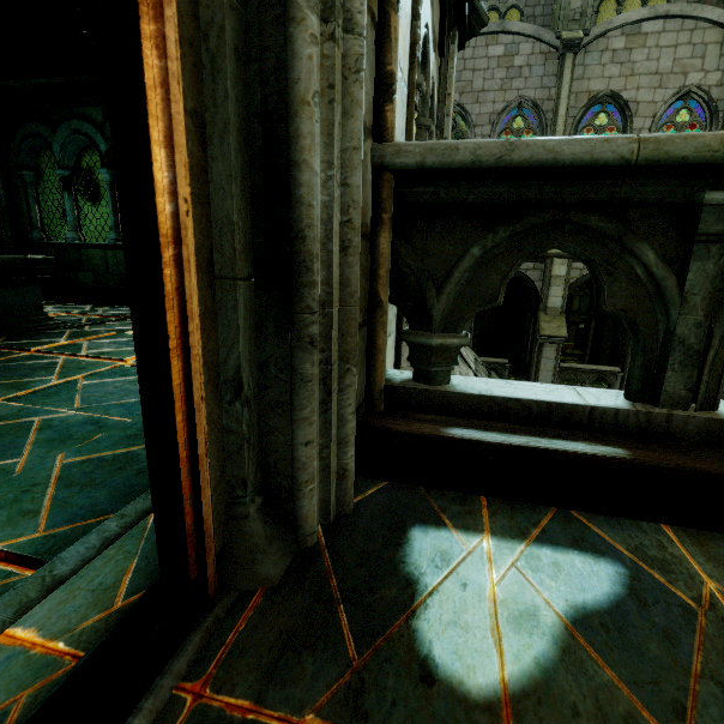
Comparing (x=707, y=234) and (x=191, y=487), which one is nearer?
(x=191, y=487)

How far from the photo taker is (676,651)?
0.89 m

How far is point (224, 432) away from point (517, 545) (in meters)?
0.96

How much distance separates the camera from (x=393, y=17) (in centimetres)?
129

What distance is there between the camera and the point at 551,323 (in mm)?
13667

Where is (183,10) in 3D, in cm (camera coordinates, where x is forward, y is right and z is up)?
(73, -34, 68)

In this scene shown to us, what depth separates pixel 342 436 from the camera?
1.27 metres

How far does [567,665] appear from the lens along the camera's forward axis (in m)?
0.85

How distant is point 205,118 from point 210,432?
0.71 meters

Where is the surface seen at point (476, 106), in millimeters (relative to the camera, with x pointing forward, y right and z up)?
(15712, 4799, 10723)

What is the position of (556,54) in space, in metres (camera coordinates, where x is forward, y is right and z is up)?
(14.63, 7.65, 12.08)

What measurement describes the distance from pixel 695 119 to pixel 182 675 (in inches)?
838

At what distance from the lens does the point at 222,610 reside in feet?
3.17

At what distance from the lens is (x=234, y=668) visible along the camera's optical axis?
84cm

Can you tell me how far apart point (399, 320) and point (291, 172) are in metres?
1.22

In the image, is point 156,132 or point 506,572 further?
point 506,572

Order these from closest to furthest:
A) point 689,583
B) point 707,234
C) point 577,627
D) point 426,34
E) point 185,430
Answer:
point 185,430, point 577,627, point 689,583, point 707,234, point 426,34

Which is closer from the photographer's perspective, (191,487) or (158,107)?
(158,107)

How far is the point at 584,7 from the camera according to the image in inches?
548

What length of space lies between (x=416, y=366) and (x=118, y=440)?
1665 millimetres

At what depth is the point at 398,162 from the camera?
137 cm

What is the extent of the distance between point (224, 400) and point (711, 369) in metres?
1.71

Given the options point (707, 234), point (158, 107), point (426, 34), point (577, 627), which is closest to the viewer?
point (158, 107)
